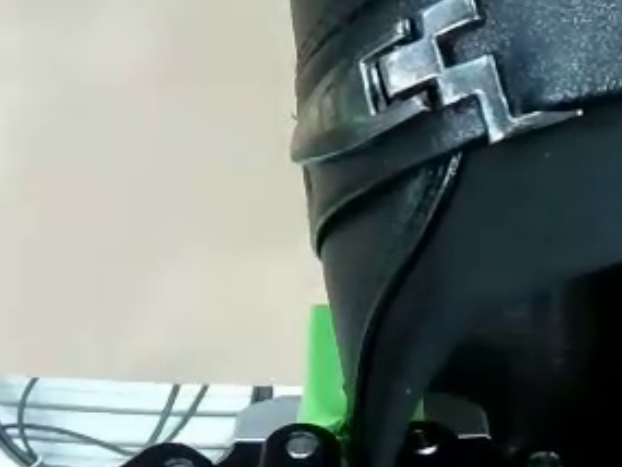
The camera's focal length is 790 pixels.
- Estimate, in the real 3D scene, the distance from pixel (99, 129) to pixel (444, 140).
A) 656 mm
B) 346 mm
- B
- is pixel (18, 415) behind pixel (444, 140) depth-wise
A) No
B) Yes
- B
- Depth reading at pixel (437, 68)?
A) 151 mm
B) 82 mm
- B
